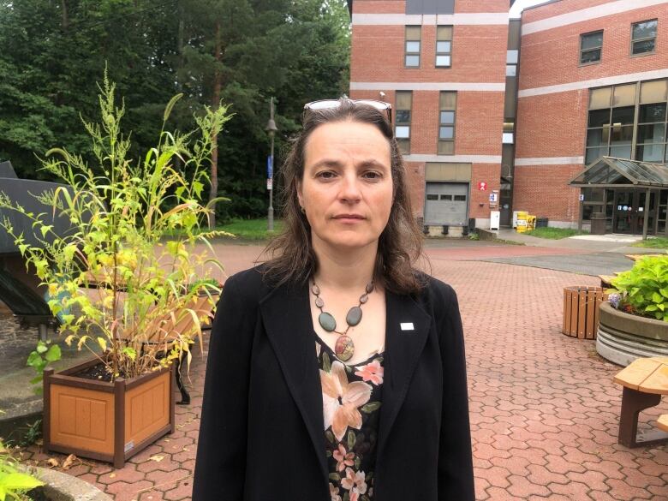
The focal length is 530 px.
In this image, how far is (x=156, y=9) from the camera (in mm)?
27469

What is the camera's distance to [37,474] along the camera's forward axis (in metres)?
2.68

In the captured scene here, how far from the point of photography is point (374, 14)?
102ft

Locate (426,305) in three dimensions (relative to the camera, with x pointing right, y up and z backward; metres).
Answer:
(0.29, -0.17, -1.66)

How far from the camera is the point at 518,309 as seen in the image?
9.68 m

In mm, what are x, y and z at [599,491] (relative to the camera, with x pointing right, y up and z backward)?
(1730, -1565, -3479)

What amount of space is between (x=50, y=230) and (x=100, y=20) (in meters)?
25.8

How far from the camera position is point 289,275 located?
5.26ft

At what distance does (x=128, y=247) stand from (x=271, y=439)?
2.67 metres

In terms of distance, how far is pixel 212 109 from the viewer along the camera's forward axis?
24.5m

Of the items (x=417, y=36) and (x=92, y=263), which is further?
(x=417, y=36)

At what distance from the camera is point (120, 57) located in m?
27.1

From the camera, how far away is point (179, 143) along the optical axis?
3.37 meters

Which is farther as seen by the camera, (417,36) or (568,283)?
(417,36)

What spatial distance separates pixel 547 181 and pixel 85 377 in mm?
33760

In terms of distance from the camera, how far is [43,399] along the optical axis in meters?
3.71

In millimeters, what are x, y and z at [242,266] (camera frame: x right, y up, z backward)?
(-2486, -444, -14578)

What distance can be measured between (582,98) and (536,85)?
10.9 ft

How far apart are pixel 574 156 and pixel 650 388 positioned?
31.6 metres

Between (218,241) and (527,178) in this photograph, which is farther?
(527,178)

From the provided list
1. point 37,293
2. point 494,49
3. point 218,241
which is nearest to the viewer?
point 37,293

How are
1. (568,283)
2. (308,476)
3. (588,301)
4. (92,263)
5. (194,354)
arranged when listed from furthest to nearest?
(568,283)
(588,301)
(194,354)
(92,263)
(308,476)

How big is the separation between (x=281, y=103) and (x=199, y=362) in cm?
3330
